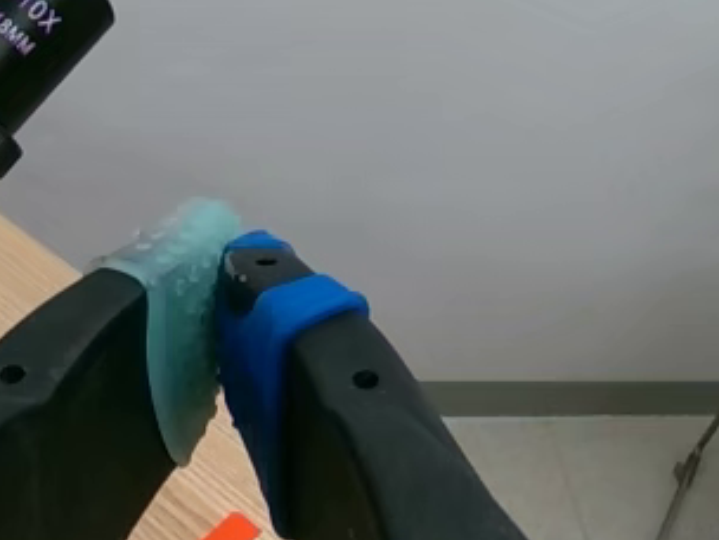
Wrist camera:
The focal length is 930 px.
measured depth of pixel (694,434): 1.59m
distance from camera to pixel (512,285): 1.37m
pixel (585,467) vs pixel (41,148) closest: Pixel (41,148)
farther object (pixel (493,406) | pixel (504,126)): Pixel (493,406)
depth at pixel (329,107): 1.13m
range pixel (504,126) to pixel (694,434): 0.72m
